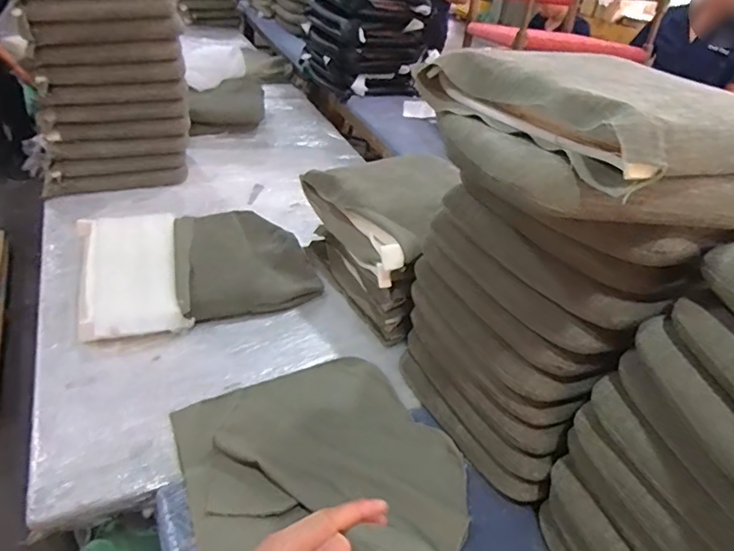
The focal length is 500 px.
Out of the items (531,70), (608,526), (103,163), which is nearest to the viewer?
(531,70)

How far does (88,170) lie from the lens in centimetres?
166.1

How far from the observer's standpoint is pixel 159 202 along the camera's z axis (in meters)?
1.668

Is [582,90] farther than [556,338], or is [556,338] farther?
[556,338]

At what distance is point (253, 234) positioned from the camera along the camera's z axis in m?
1.555

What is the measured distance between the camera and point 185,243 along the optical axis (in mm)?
1379

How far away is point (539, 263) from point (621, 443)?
28.5cm

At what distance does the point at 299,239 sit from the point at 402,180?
0.389m

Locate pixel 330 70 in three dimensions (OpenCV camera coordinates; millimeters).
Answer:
(-179, -998, 2450)

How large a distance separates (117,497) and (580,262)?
877 mm

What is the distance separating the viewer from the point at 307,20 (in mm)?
2424

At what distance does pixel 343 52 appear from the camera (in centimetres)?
223.2

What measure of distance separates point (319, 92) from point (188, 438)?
7.335 feet

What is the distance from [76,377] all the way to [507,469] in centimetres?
91.3

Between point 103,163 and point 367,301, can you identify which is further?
point 103,163

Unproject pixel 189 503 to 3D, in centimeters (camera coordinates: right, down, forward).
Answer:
(-30.9, 39.4, 87.2)

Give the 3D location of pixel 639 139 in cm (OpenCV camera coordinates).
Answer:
(27.2, -13.5, 50.2)

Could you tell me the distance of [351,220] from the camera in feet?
4.104

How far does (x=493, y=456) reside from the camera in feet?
3.154

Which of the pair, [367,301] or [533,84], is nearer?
[533,84]

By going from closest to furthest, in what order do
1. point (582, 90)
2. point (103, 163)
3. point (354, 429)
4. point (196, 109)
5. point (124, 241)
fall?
point (582, 90), point (354, 429), point (124, 241), point (103, 163), point (196, 109)

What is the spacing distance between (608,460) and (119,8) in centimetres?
165.5

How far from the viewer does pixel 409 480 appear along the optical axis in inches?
38.65
